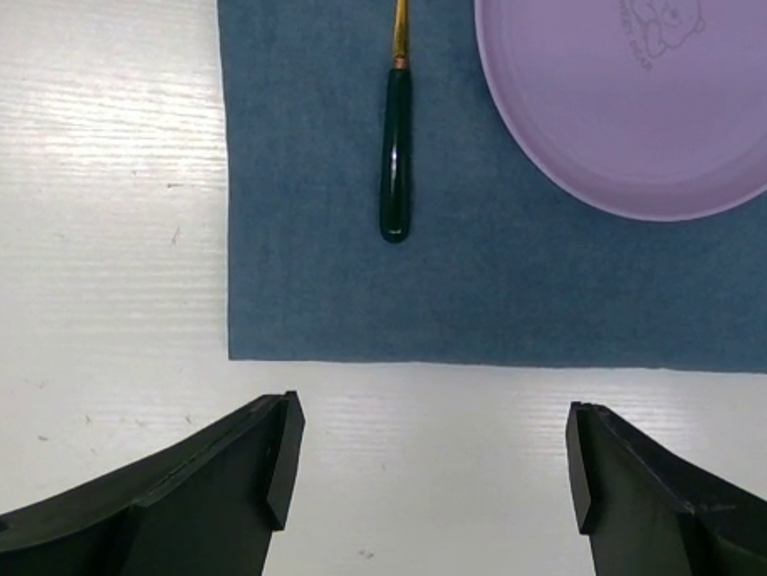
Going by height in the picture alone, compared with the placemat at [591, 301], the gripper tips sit lower.
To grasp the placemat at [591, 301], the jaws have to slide right.
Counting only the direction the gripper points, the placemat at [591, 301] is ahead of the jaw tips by 16.6 centimeters.
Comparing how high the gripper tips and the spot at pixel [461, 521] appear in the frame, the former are higher.
